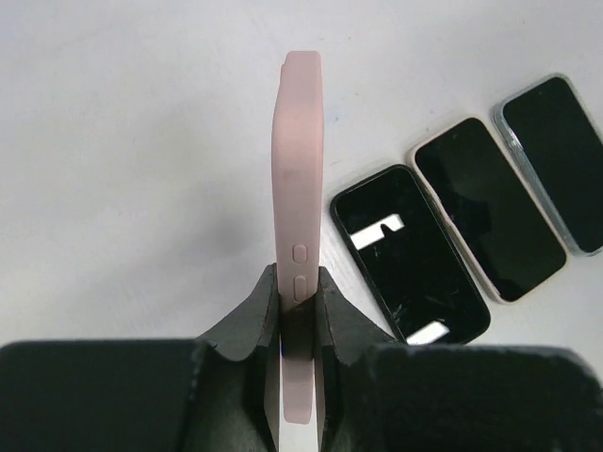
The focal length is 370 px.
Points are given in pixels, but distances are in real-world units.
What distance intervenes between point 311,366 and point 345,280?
0.169 meters

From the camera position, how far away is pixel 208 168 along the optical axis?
28.6 cm

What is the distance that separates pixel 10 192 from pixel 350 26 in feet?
0.968

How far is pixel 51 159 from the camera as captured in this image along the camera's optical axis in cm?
27.4

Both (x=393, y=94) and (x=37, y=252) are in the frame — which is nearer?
(x=37, y=252)

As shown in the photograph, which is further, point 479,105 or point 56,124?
point 479,105

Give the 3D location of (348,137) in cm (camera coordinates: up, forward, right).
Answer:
(7.7, 30.0, 3.6)

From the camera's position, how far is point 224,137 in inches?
11.38

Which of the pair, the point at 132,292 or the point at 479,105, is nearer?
the point at 132,292

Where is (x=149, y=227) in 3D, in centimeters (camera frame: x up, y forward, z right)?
(0.3, 27.7, -11.6)

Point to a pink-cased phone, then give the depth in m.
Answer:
[297,179], 0.087 m

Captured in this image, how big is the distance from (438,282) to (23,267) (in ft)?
1.017

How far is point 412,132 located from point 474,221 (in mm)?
89

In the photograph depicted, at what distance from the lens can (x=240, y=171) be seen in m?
0.288

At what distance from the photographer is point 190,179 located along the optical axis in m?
0.284

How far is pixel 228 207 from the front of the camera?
0.934 feet

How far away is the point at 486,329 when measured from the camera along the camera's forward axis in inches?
11.35

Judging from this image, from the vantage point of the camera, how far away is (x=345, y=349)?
0.229 ft
